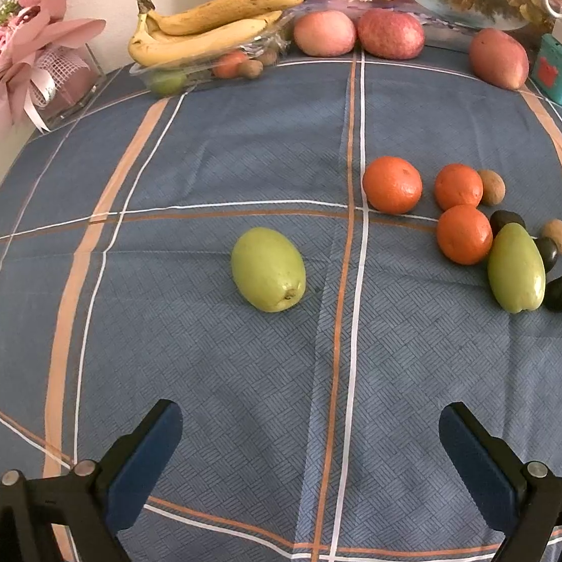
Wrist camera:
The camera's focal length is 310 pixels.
[request] If the green apple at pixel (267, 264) were stacked directly on top of the green mango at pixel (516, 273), which way would the green apple have to shift sideways in the image: left or right?
A. left B. right
[reply] B
[request] To pass between the green mango and the green apple without going around either, which side of the green mango should the fingers skim past, right or left?
A. left B. right
[reply] A
